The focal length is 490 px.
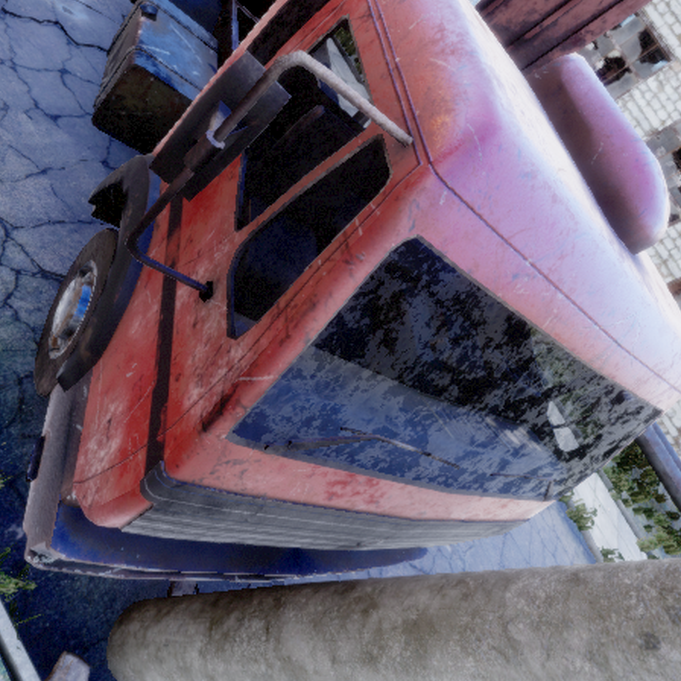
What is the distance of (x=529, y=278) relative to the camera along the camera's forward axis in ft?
5.50

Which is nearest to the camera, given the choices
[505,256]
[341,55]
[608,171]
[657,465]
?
[505,256]

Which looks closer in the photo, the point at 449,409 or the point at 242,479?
the point at 242,479

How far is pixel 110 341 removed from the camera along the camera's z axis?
2465mm

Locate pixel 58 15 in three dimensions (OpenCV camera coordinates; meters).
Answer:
(-3.41, -3.92, 5.39)

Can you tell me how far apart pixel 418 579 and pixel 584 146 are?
2104 mm

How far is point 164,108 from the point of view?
4.20 metres

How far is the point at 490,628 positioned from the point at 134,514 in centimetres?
141

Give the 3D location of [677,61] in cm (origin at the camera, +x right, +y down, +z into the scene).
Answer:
(1047, -875, 1465)

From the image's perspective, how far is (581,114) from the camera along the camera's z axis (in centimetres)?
219

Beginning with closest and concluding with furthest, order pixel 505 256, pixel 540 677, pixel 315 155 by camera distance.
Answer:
pixel 505 256 < pixel 540 677 < pixel 315 155

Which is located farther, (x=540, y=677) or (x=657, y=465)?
(x=657, y=465)

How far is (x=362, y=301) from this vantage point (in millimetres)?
3648

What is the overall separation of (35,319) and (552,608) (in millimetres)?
3979

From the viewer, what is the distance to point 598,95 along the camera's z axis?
2.21m

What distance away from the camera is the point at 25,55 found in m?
4.84

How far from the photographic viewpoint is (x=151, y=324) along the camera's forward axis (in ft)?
7.12

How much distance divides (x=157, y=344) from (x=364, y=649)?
1.60 m

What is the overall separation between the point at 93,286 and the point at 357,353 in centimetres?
189

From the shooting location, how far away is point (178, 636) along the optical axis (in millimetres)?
3031

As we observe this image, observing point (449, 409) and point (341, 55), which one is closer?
point (449, 409)

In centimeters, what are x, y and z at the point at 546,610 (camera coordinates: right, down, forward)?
(73, 95, 188)

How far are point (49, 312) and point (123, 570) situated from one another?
222 centimetres
